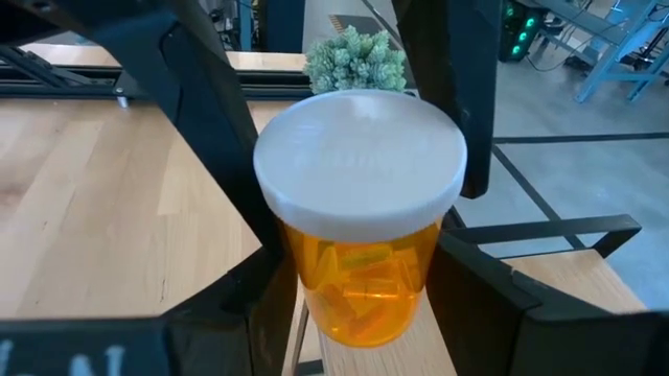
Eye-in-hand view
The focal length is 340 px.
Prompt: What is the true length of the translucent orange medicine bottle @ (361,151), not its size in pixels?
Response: 6.6 cm

